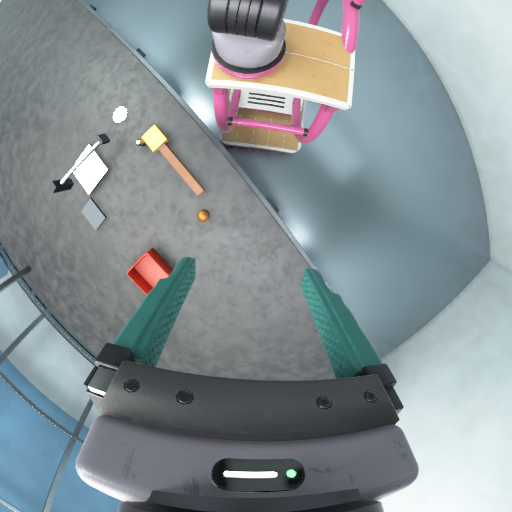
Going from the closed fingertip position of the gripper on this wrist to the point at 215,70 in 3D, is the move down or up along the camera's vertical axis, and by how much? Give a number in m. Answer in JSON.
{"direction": "up", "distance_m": 0.473}

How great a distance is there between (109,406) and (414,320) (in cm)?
280.0

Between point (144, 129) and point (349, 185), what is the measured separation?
140.9 centimetres

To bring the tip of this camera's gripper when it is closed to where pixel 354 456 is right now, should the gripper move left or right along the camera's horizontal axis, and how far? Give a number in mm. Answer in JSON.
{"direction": "right", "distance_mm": 27}

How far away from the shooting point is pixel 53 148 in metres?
0.53

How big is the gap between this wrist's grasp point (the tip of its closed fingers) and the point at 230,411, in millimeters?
124

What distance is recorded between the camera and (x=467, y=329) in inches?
63.49

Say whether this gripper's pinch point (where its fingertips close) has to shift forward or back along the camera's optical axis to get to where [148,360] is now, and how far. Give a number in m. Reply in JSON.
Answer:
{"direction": "back", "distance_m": 0.091}

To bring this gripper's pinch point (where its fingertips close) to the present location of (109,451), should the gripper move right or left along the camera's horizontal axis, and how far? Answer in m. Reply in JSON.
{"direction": "left", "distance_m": 0.026}

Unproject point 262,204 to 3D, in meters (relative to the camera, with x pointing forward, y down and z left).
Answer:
(0.658, -0.152, -0.019)

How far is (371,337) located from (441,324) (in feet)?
3.12

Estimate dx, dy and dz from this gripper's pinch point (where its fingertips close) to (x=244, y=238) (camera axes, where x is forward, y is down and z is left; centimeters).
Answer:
(52.6, -6.7, 3.1)

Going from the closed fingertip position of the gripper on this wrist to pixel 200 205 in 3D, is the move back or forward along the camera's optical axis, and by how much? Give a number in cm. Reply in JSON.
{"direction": "forward", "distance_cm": 48.3}

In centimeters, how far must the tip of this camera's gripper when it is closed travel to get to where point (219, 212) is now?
52.4

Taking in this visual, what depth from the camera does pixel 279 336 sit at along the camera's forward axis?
0.84 m

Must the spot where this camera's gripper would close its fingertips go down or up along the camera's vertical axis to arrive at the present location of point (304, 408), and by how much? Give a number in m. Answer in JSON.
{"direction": "down", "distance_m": 0.027}

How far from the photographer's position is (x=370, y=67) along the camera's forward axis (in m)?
1.15

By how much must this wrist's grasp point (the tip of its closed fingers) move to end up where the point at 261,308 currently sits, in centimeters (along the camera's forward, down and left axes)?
(62.3, 17.4, -2.4)

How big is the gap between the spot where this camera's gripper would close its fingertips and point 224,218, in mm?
524

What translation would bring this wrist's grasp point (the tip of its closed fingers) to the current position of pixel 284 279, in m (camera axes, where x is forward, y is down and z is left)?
(0.584, 0.066, -0.100)
